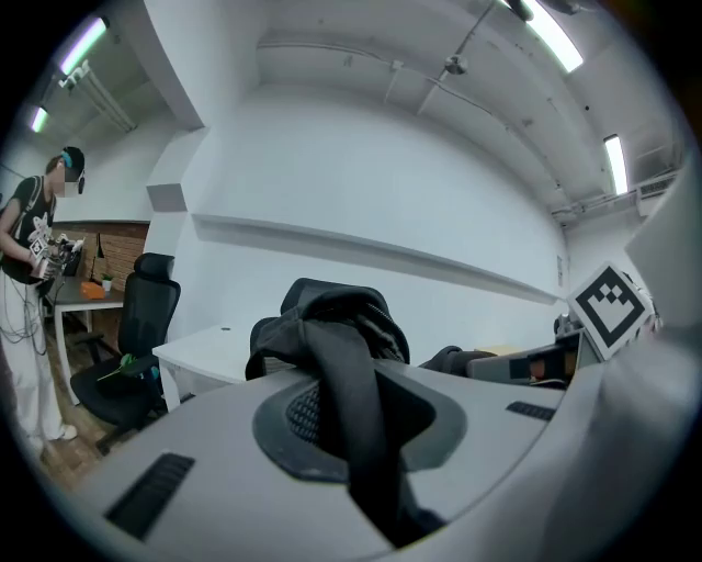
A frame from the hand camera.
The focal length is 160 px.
The distance from the camera to the spot at 335,261 is 110 cm.
Of the spot at 411,220 and the spot at 477,182, the one farther from the camera is the spot at 477,182.
Checking the spot at 449,357 against the spot at 223,251, the one with less depth is the spot at 449,357.
The distance from the camera to the spot at 293,136 comes out to 95 cm.
